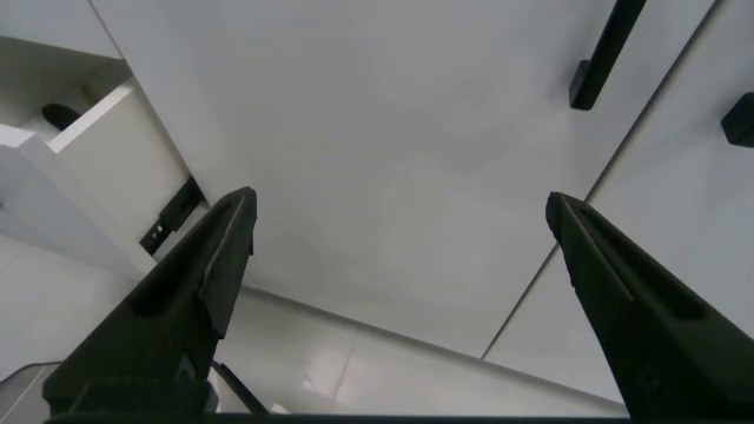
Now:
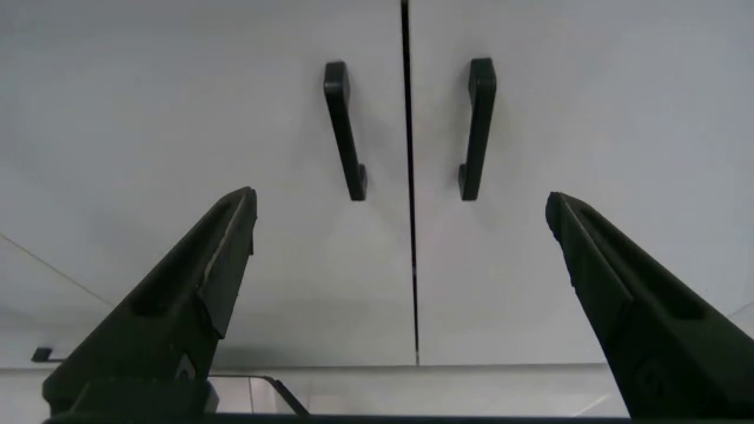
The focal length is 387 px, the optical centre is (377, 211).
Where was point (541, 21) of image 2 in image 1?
out of view
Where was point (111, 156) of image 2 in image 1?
out of view
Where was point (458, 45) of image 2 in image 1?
out of view
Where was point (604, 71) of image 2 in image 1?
out of view
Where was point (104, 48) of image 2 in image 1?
out of view
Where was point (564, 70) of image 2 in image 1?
out of view
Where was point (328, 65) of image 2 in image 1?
out of view
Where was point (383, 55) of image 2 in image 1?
out of view
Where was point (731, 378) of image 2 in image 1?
on the gripper
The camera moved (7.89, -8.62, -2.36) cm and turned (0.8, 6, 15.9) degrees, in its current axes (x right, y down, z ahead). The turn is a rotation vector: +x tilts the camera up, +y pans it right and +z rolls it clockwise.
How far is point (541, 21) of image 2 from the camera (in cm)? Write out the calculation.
Same point in image 1: out of view, so can't triangulate
Depth ~ 18.3 cm
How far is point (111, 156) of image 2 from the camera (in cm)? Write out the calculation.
Same point in image 1: out of view, so can't triangulate
Depth ~ 27.4 cm
